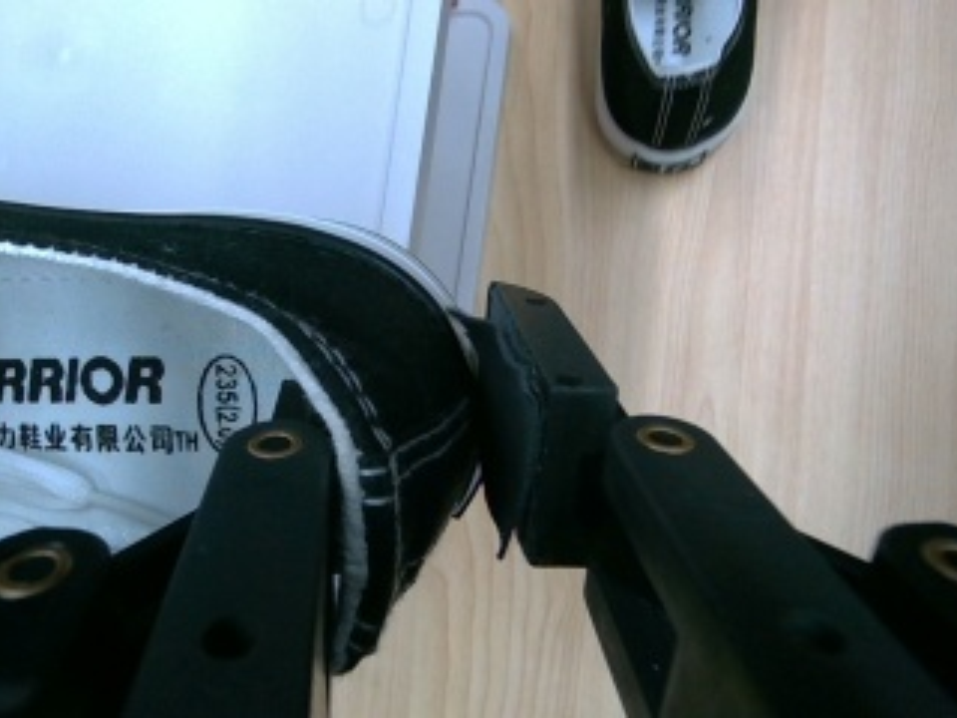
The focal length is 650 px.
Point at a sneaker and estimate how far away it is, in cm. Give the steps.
Location: (659, 100)
Edge pixels: (596, 86), (749, 86)
Span in the image = 749 - 596 = 153 px
Physical span ≈ 6.6 cm
Distance from the camera = focal length · physical span / span in the image = 650 · 6.6 / 153 = 28.0 cm
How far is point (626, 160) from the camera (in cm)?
33.8
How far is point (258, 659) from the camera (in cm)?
5.0
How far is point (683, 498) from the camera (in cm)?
6.7
